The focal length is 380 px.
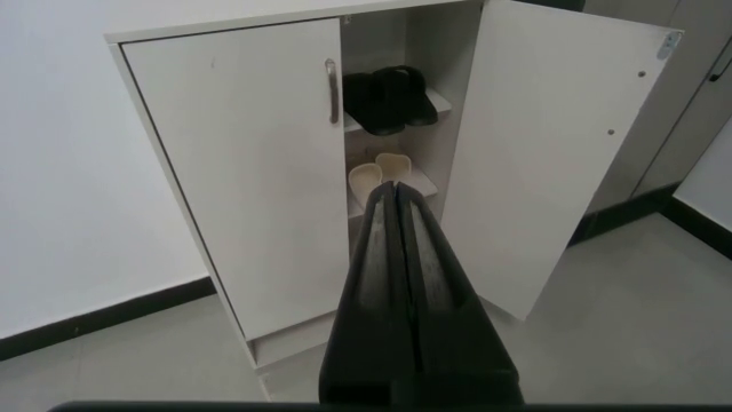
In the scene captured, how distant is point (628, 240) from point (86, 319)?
69.23 inches

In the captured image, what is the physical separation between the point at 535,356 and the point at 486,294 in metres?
0.272

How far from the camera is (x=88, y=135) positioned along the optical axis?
75.9cm

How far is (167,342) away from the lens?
1055 mm

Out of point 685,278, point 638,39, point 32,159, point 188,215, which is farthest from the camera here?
point 685,278

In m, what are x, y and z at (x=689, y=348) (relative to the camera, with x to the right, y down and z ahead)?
(0.933, 0.392, 1.056)

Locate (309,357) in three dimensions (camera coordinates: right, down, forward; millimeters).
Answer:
(-150, 407, 1039)

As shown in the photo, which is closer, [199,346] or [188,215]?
[188,215]

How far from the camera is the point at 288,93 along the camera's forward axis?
1.777ft

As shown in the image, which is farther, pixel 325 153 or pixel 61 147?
pixel 61 147

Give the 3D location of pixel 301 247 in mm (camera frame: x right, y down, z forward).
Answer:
(-126, 74, 761)

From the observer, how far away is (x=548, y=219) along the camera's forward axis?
721 millimetres

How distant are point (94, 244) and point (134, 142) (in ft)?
1.014

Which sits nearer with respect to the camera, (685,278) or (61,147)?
(61,147)

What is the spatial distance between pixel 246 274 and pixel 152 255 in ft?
1.380

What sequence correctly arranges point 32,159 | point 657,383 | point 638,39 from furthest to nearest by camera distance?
point 657,383 → point 32,159 → point 638,39

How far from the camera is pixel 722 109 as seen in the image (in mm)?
1101

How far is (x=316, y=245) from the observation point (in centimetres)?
77.4

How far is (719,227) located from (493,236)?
1.039 m

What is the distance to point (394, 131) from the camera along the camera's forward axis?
0.693m

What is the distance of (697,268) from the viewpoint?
4.092 feet

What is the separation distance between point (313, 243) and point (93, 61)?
0.530 m

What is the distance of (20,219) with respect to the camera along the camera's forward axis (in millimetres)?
811
